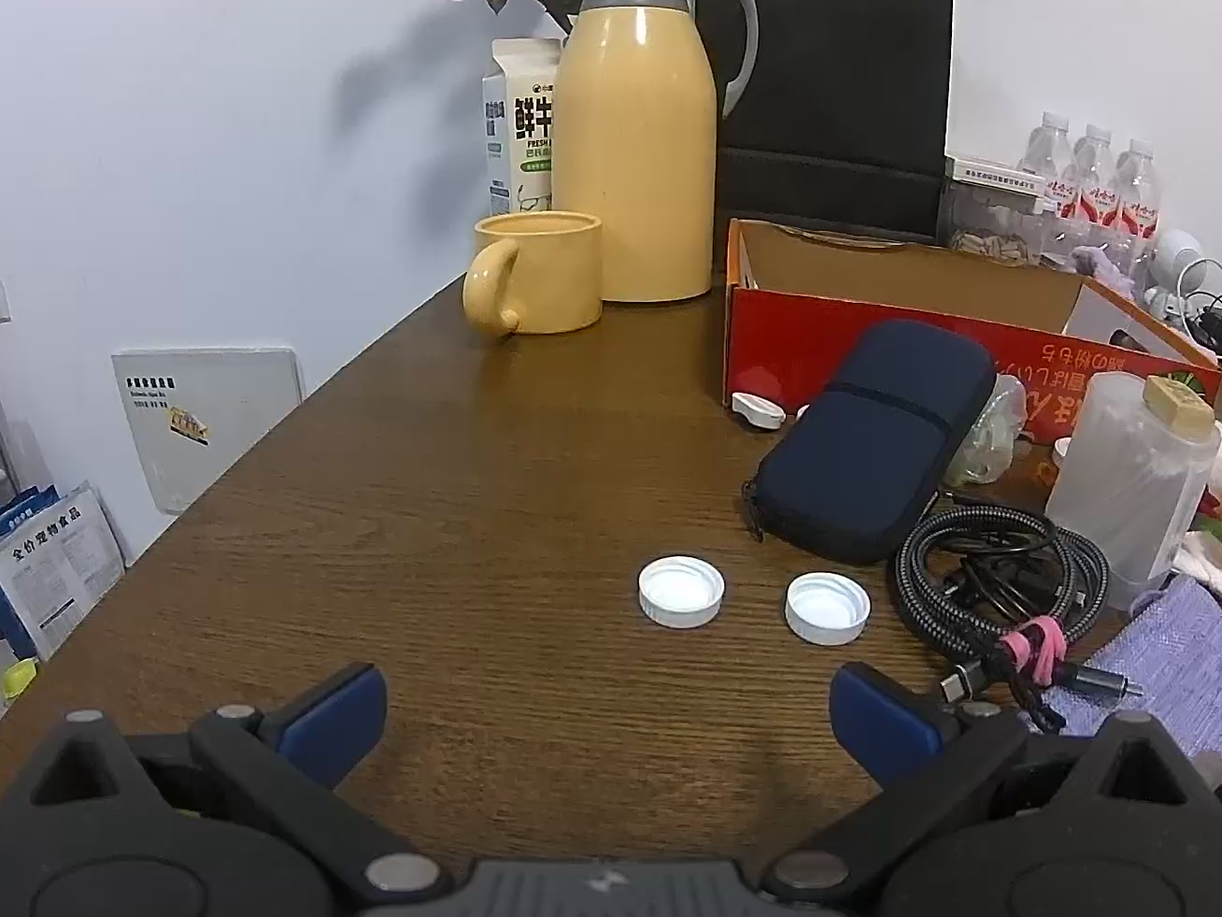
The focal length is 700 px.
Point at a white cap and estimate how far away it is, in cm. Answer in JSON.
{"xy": [678, 588], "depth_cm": 24.3}
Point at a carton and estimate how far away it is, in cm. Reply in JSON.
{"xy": [522, 64], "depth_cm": 54.6}
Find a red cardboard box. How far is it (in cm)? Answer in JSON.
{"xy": [985, 305], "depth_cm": 52.7}
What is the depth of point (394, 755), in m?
0.19
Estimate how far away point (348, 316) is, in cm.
89.8
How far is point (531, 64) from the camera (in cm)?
54.7
